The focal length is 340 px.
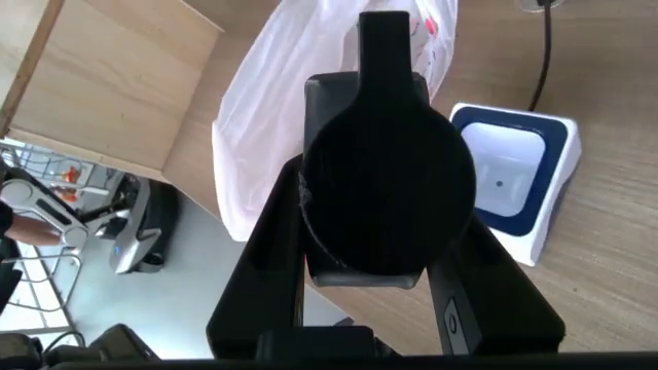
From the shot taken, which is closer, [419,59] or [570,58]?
[570,58]

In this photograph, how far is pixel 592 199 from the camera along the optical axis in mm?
272

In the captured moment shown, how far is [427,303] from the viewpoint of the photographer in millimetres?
325

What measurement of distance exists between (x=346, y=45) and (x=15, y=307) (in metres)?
3.495

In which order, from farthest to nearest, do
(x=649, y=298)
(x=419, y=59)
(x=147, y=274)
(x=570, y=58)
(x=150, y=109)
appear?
(x=147, y=274) → (x=150, y=109) → (x=419, y=59) → (x=570, y=58) → (x=649, y=298)

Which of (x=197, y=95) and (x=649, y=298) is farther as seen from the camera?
(x=197, y=95)

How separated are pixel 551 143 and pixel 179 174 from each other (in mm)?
619

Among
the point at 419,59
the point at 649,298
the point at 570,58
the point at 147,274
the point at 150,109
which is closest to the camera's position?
the point at 649,298

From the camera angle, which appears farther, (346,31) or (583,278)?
(346,31)

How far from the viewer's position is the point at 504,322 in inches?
2.64

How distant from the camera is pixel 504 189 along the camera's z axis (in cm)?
25.6

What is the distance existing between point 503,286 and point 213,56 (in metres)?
0.740

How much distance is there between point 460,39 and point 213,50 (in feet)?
1.694

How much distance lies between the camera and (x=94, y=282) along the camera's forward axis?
8.226ft

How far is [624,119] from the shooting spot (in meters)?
0.274

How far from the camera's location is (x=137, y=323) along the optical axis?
79.53 inches

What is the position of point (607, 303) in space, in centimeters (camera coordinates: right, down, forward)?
(21.0, 9.1, 25.0)

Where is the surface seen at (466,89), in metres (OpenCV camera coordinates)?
(0.149, -0.100, 0.361)

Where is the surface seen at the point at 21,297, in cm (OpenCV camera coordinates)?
(-251.6, 94.3, 271.0)

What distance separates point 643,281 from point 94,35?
76.4 cm

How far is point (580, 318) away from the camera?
10.08 inches

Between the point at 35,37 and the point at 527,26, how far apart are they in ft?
2.211

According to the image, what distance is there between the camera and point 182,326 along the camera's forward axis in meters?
1.774
